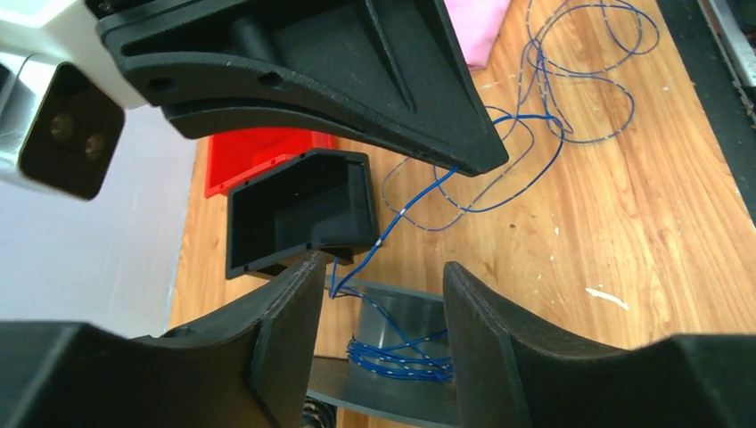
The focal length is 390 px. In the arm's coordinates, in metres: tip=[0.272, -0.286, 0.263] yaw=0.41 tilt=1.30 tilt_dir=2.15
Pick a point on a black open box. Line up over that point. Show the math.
Black open box: at (294, 214)
Where the gripper would land: (526, 328)
Error right in the picture ~ -0.284 m
Error up in the picture ~ 0.159 m
Picture right, in the arm's axes = (cos(yaw), sin(yaw)) = (cos(0.41), sin(0.41)) = (0.917, 0.399)
Picture up, in the arm's axes = (-sin(yaw), cos(yaw)) = (-0.399, 0.917)
Move = error right * picture right + error up * picture up = -0.284 * (0.917, 0.399) + 0.159 * (-0.399, 0.917) = (-0.324, 0.032) m
New position = tip + move = (0.272, -0.286) + (-0.324, 0.032) = (-0.052, -0.254) m
Length of the move = sqrt((-0.324)**2 + 0.032**2) = 0.326 m
Already lined up (within 0.02 m)? 0.326 >= 0.02, so no
